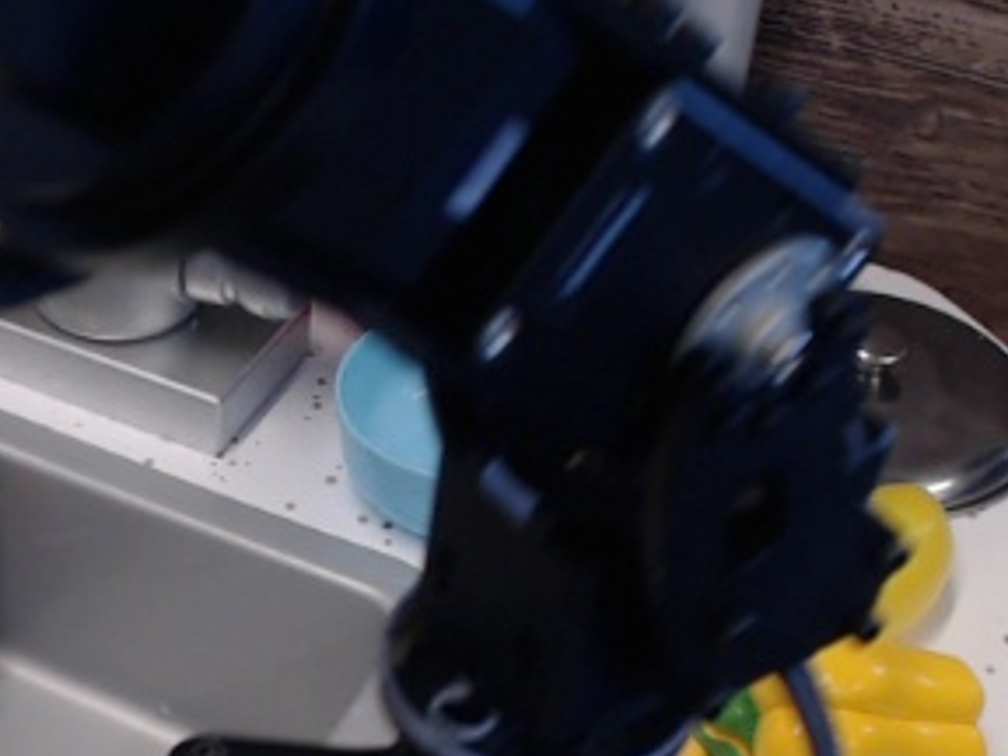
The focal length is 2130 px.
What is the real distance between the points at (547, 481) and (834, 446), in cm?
3.1
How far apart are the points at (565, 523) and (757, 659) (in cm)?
3.2
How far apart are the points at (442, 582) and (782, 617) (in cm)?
4.0
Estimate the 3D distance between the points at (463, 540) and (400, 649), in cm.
2.1
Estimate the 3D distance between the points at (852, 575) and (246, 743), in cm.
9.9
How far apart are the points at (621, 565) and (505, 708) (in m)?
0.030
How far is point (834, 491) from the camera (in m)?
0.229
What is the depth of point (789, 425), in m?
0.215
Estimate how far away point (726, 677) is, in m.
0.244
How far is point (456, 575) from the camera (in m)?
0.253
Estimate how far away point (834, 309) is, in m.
0.207
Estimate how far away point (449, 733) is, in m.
0.255
